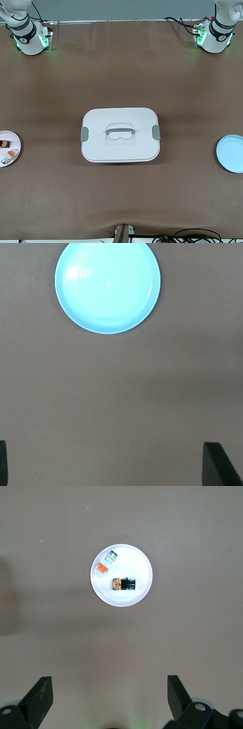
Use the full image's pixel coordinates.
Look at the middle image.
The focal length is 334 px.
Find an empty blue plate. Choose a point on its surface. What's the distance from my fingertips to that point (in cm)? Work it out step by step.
Where the fingertips would meet: at (104, 461), depth ≈ 16.4 cm
Empty blue plate: at (106, 280), depth ≈ 59.4 cm
Ahead = object depth - fingertip depth = 59.4 - 16.4 = 43.0 cm
Right of the fingertips ≈ -2.3 cm
Down from the fingertips ≈ -16.0 cm
Distance = sqrt(ahead^2 + right^2 + down^2) = sqrt(43.0^2 + (-2.3)^2 + (-16.0)^2) = 45.9 cm
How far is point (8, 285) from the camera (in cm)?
59.8
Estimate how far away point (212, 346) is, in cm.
62.3
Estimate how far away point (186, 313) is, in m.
0.61
